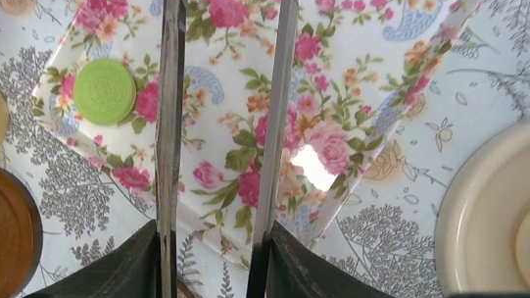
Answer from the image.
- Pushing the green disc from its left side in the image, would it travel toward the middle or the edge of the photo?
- The middle.
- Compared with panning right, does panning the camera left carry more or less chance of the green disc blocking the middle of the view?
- More.
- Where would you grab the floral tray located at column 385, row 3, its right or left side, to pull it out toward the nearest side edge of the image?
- Right.
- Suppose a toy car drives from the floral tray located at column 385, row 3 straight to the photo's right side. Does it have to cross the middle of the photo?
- No.
